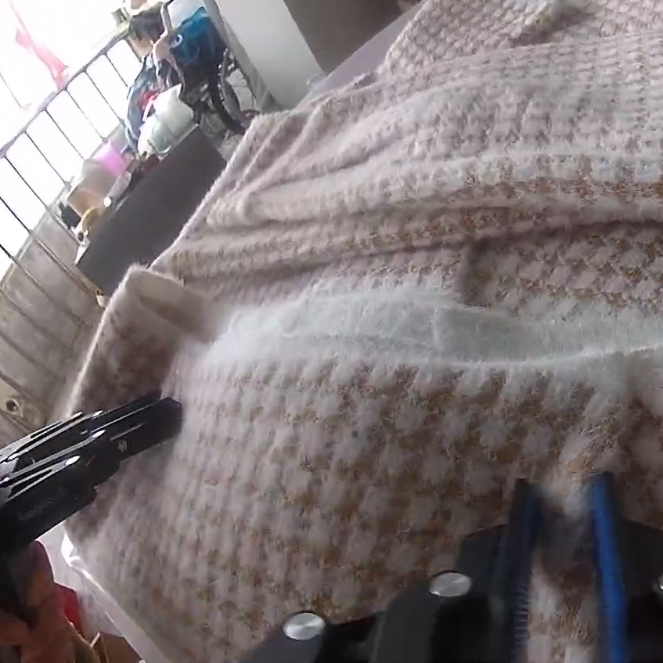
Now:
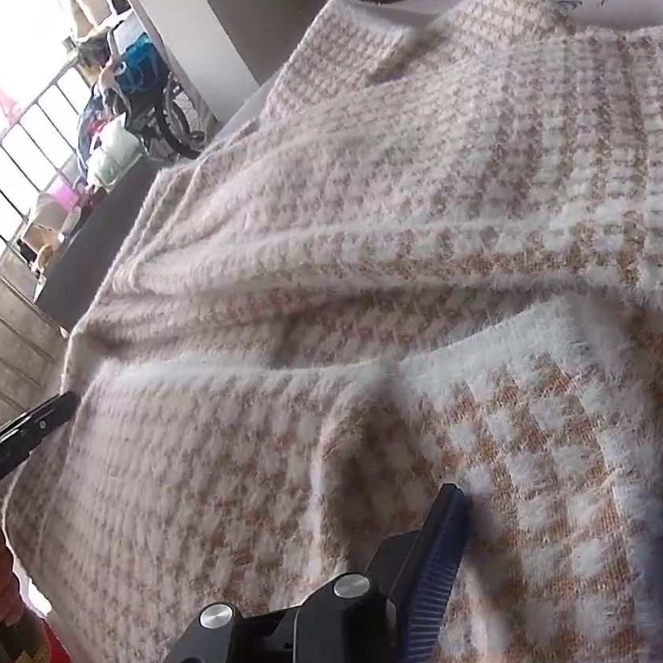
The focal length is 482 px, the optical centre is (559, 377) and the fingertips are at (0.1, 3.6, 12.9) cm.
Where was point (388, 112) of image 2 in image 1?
[560, 69]
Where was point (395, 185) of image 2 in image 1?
[610, 127]
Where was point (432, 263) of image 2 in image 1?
out of view
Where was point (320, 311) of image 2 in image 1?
[515, 240]
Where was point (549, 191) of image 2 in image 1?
out of view
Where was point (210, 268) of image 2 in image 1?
[385, 183]
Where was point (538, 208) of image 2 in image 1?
out of view
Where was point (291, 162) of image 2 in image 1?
[466, 98]
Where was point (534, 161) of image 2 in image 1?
out of view
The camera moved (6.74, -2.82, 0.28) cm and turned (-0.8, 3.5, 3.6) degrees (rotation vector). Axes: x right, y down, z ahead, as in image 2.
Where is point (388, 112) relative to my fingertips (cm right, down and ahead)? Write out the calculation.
Same point in image 1: (560, 69)
Lens distortion: too large to triangulate
Estimated depth ≈ 20.5 cm
Right of the camera ≈ -8.6 cm
Down from the camera ≈ -13.4 cm
From the fingertips = (right, down, depth) − fingertips = (-8.6, -13.4, 20.5) − (0.1, 3.6, 12.9) = (-8.7, -17.0, 7.6) cm
If I closed now, would that point be between the fingertips? no
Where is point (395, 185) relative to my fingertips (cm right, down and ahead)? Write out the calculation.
Same point in image 1: (610, 127)
Lens distortion: too large to triangulate
Estimated depth ≈ 17.0 cm
Right of the camera ≈ -6.4 cm
Down from the camera ≈ -7.5 cm
From the fingertips = (right, down, depth) − fingertips = (-6.4, -7.5, 17.0) − (0.1, 3.6, 12.9) = (-6.5, -11.1, 4.1) cm
If I closed now, would that point be between the fingertips? no
